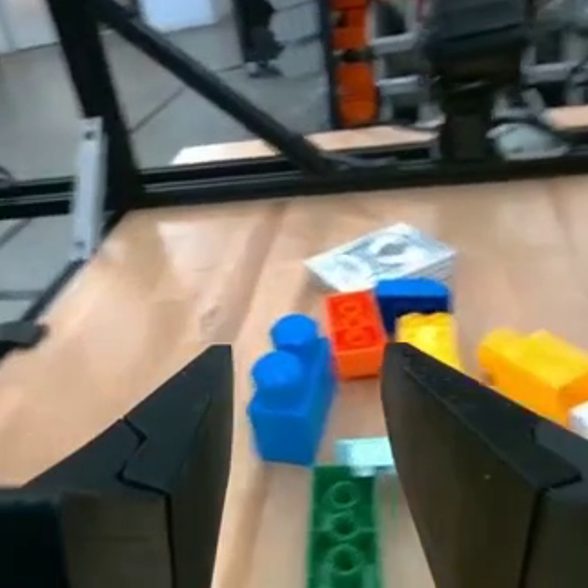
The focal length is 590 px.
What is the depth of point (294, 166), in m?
0.62
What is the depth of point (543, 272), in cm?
41.8
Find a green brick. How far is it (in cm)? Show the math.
Pixel: (344, 534)
Edges: (310, 527), (375, 527)
Size in the image = 375 - 310 = 65 px
Actual size ≈ 2.9 cm
Distance from the camera = focal length * actual size / size in the image = 590 * 2.9 / 65 = 26.3 cm
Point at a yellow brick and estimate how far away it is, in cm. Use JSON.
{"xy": [425, 332], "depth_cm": 35.4}
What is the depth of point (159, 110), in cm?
366.6
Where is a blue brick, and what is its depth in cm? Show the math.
Pixel: (292, 372)
Edges: (285, 461), (299, 314)
Size in the image = sqrt((299 - 285)^2 + (461 - 314)^2) = 148 px
Actual size ≈ 7.9 cm
Distance from the camera = focal length * actual size / size in the image = 590 * 7.9 / 148 = 31.5 cm
